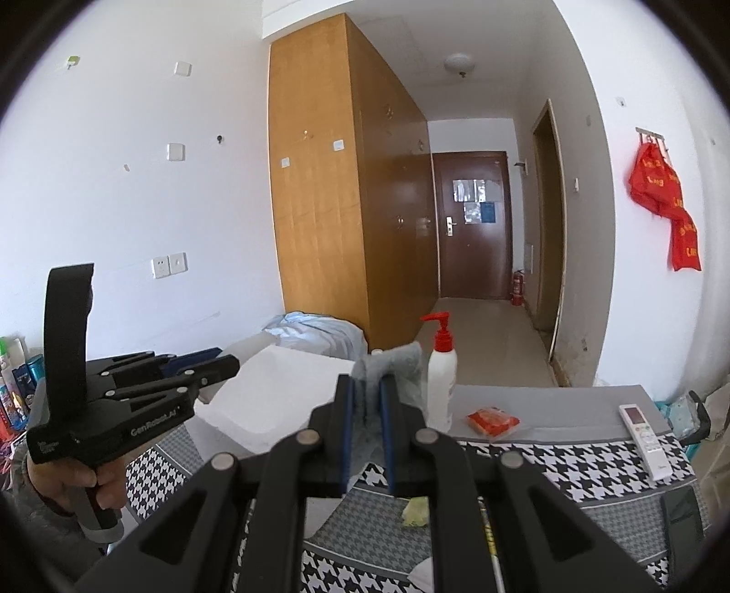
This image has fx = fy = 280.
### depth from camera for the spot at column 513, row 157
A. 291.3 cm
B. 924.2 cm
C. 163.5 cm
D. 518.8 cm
A

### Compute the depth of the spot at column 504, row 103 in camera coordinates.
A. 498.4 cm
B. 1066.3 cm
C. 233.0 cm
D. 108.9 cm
C

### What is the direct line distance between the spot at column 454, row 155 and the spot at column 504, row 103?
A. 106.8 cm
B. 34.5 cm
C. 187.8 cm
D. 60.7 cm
A

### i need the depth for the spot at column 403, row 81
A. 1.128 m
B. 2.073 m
B

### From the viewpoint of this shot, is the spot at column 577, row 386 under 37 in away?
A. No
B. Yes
A

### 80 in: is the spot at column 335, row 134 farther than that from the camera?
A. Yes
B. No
B

